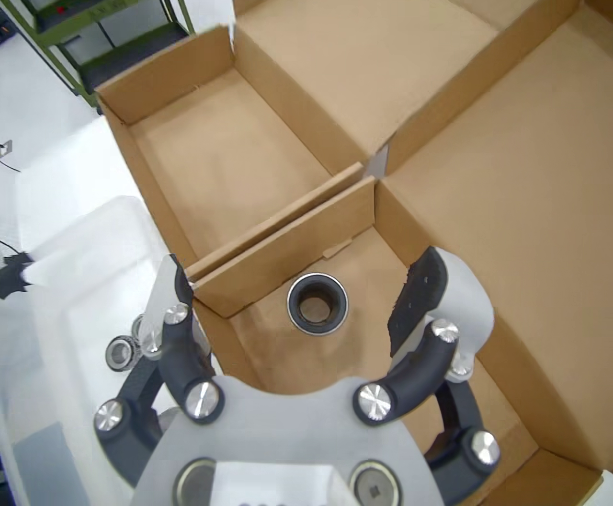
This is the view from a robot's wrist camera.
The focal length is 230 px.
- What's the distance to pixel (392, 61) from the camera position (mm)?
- Approx. 240 millimetres
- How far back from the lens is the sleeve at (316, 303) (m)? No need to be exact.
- Approx. 0.25 metres
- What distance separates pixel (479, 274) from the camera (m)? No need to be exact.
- Approx. 0.18 metres
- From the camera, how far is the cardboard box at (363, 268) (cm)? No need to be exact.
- Approx. 26 centimetres
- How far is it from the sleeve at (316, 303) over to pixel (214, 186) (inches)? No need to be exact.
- Approx. 8 inches
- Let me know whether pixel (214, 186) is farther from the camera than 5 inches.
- Yep
